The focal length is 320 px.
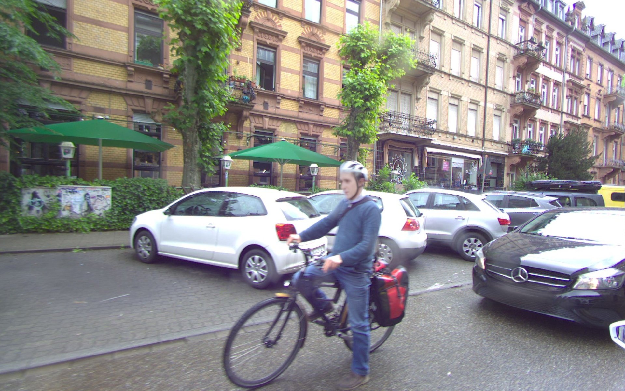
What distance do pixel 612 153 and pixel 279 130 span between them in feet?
137

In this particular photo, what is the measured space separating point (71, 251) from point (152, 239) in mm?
1878

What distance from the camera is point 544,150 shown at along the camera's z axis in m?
25.6

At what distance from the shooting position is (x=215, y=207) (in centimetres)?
519

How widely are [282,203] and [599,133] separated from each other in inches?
1683

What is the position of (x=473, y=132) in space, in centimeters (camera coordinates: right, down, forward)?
(1137, -449, 2305)

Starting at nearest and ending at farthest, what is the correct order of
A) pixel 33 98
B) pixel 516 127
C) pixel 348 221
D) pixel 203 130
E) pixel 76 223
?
pixel 348 221
pixel 33 98
pixel 76 223
pixel 203 130
pixel 516 127

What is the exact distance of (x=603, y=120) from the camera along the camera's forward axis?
35250 millimetres

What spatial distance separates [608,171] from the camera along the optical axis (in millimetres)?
35151

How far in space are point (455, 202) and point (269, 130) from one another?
9320 mm

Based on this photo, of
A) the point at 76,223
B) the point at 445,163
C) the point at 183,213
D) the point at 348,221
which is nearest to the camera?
the point at 348,221

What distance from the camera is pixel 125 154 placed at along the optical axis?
11.8 meters

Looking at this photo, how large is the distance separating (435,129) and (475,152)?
431cm

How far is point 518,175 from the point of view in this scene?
23.3 metres

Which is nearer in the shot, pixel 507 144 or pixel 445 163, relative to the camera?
pixel 445 163

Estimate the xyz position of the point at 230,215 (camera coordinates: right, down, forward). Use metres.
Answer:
(-1.31, 0.27, 5.00)

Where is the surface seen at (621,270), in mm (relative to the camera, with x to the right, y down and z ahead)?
(3331, 754, 3482)

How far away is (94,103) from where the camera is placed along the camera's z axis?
11.3 meters

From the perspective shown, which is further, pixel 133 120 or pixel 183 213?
pixel 133 120

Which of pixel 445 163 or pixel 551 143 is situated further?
pixel 551 143

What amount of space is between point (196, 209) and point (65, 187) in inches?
183

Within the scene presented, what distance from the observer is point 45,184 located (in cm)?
750

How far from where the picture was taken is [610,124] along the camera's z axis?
33086 millimetres
